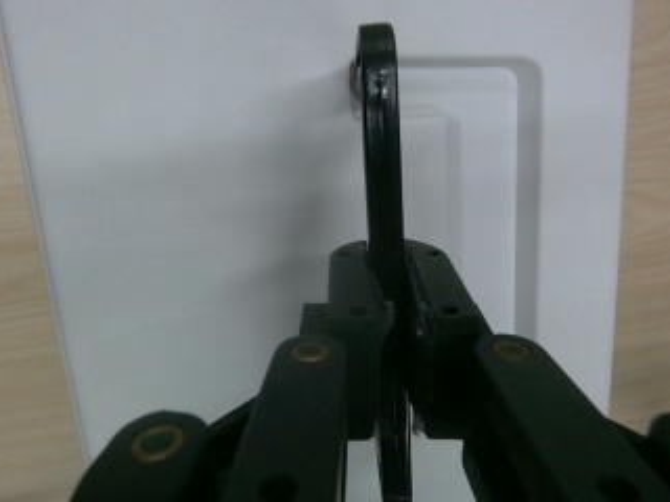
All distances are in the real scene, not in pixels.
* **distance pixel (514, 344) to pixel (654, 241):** 33.0 centimeters
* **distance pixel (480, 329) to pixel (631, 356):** 34.6 centimeters
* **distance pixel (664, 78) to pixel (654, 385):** 23.6 centimeters
